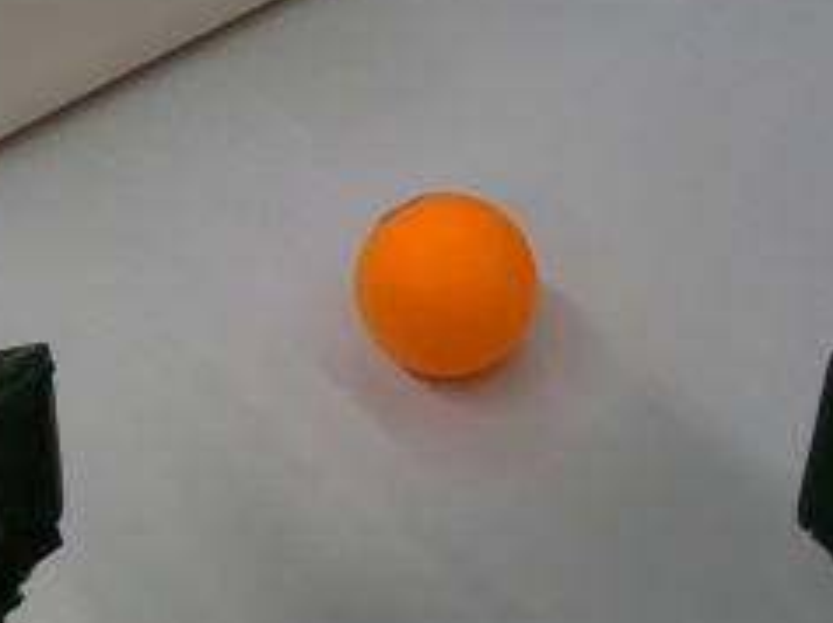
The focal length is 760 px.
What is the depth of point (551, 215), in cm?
20.8
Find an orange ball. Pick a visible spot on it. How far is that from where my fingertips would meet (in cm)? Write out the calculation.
Where the fingertips would meet: pixel (412, 355), depth ~ 11.2 cm
Orange ball: pixel (449, 271), depth ~ 15.4 cm
Ahead = object depth - fingertip depth = 15.4 - 11.2 = 4.2 cm
Right of the fingertips ~ 1.1 cm
Down from the fingertips ~ -1.5 cm
Distance = sqrt(ahead**2 + right**2 + down**2) = sqrt(4.2**2 + 1.1**2 + (-1.5)**2) = 4.6 cm
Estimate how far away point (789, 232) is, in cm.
19.6
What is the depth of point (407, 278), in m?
0.16
